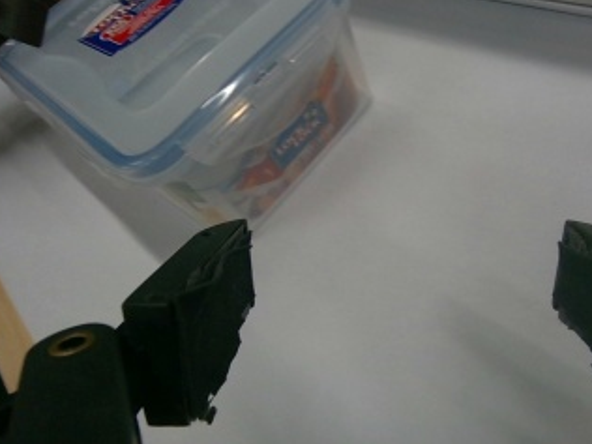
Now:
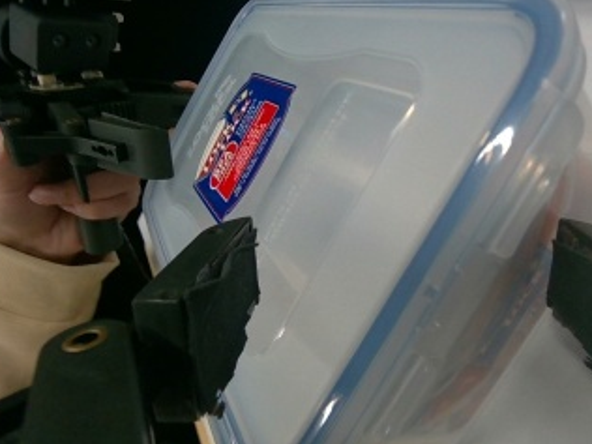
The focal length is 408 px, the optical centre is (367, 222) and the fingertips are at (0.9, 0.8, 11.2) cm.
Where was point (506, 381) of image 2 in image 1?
[294, 198]
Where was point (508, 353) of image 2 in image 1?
[294, 170]
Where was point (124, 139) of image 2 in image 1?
out of view
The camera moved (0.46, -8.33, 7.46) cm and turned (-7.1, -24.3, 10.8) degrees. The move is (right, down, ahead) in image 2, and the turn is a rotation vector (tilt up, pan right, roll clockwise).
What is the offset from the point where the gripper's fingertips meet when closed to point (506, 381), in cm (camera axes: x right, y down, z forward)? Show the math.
Same point in image 1: (294, 198)
Lens distortion: small
Without the rotation = (294, 198) rotated by (7.1, 24.3, -10.8) degrees = (461, 143)
Disparity in y = 143 - 381 = -238 px
Pixels from centre = 143 - 222 = -79 px
Depth = (focal length * move down - pixels from centre * move ahead) / disparity = (408 * (-8.33) - (-79) * 7.46) / (-238) = (-3398.64 - (-589.34)) / (-238) = -2809.3 / (-238) = 11.8 cm
Right of the camera = (x - centre x) * depth / focal length = (506 - 367) * 11.8 / 408 = 4.0 cm
Down from the camera = (y - centre y) * depth / focal length = (381 - 222) * 11.8 / 408 = 4.6 cm
Offset = (right, down, depth) - fingertips = (4.0, 4.6, 11.8) - (0.9, 0.8, 11.2) = (3.1, 3.8, 0.6) cm
Would the fingertips close on that exact spot? no
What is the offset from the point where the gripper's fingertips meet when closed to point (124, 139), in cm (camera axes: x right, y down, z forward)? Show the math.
Same point in image 1: out of view, so can't triangulate
Depth: about 17.9 cm
Right of the camera: about -10.8 cm
Down from the camera: about -3.7 cm
Offset = (right, down, depth) - fingertips = (-10.8, -3.7, 17.9) - (0.9, 0.8, 11.2) = (-11.7, -4.5, 6.7) cm
Would the fingertips close on that exact spot? no
